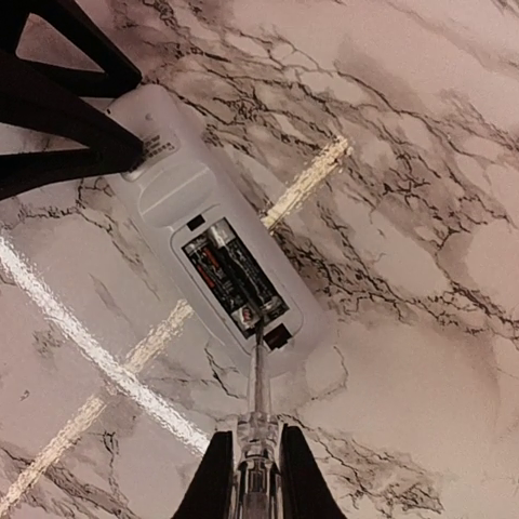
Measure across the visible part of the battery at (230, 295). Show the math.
Real span ≈ 4.4 cm
Edge pixels: (192, 240), (254, 330)
Apparent span = √((254 − 192)² + (330 − 240)²) = 109 px
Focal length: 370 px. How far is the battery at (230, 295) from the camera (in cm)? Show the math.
Distance from the camera = focal length × real span ÷ apparent span = 370 × 4.4 ÷ 109 = 14.9 cm
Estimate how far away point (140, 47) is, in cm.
16.4
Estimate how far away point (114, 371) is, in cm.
16.6
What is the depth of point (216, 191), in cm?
14.6
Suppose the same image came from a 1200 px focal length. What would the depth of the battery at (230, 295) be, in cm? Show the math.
Distance from the camera = focal length × real span ÷ apparent span = 1200 × 4.4 ÷ 109 = 48.4 cm
